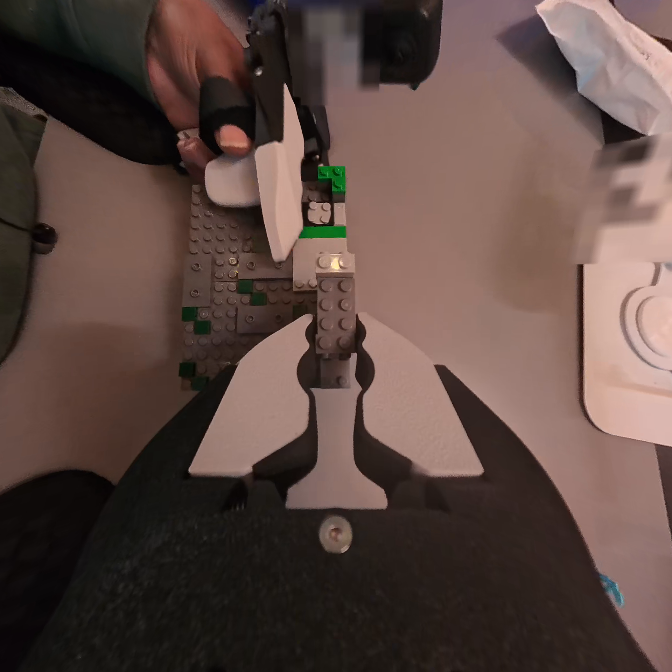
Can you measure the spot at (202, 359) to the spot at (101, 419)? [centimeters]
11.2 centimetres
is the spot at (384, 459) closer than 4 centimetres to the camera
nope
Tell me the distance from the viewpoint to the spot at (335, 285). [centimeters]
12.2 centimetres
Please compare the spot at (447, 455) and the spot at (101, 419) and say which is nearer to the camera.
the spot at (447, 455)
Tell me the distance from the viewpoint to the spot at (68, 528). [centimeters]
17.4 centimetres
